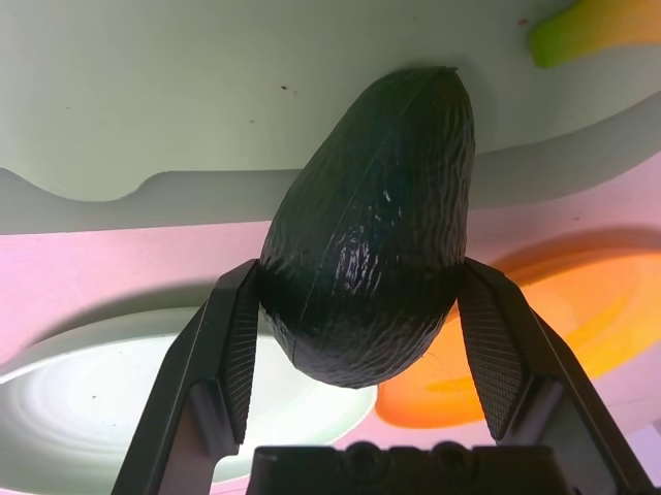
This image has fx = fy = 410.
Input: How far away from the viewer does the dark green avocado @ (363, 227) sit?
Output: 9.9cm
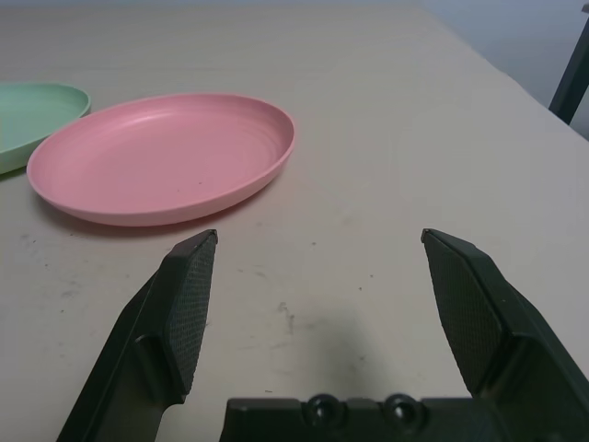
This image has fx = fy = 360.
Input: How far away from the viewer does the pink plate @ (161, 153) sit?
Output: 29.4cm
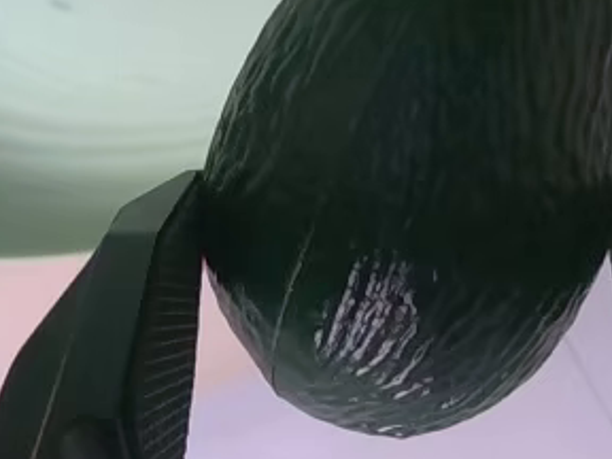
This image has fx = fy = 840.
Input: How far away from the viewer does the dark green avocado @ (434, 126) sit?
Output: 9.8cm
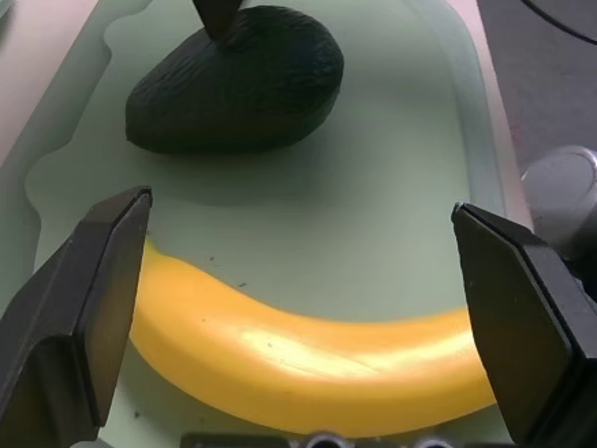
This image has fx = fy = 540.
Input: How far away from the viewer does the banana @ (299, 355) sit?
Output: 17.5cm
